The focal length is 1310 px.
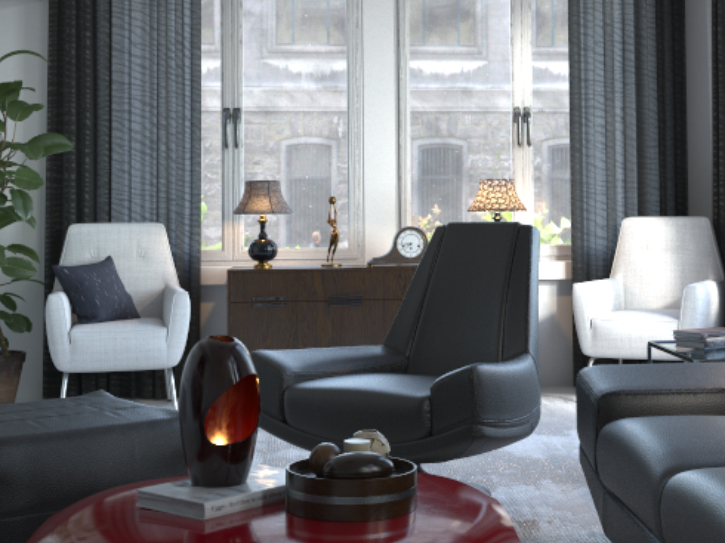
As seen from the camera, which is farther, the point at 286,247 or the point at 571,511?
the point at 286,247

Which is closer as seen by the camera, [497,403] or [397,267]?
[497,403]

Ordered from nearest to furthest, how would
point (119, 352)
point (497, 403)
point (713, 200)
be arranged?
point (497, 403)
point (119, 352)
point (713, 200)

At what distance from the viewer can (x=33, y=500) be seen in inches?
120

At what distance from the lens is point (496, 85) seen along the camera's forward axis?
6420 mm

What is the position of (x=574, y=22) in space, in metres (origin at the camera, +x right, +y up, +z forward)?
(1.03, 1.21, 6.25)

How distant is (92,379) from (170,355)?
0.80 meters

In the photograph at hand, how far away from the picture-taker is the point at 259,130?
6.41 metres

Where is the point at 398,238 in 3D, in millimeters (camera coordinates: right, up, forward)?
(167, 150, 6019)

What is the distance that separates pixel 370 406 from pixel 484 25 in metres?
3.24

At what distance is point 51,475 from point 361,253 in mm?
3478

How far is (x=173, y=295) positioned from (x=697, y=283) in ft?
7.40

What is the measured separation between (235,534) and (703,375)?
5.11 ft

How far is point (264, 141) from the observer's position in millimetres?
6408

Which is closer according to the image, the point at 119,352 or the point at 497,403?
the point at 497,403

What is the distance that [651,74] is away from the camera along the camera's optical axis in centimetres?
629

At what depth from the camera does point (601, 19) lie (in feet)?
20.6

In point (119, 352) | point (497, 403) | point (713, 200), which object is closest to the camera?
point (497, 403)

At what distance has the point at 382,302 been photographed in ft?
19.5

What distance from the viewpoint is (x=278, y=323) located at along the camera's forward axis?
5929mm

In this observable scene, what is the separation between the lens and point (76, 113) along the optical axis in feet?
20.5

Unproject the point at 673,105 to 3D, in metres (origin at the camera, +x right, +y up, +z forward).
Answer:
(1.54, 0.82, 6.35)

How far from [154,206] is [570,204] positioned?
2.02m
